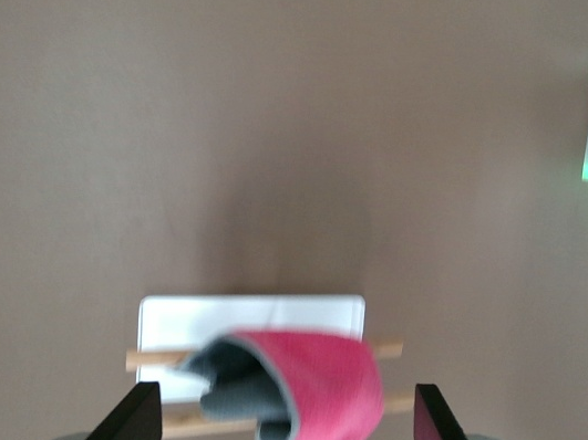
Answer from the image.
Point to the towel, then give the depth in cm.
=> column 325, row 385, 28 cm
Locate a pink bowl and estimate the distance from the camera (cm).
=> No pink bowl visible.
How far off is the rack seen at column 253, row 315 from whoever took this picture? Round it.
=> 45 cm.
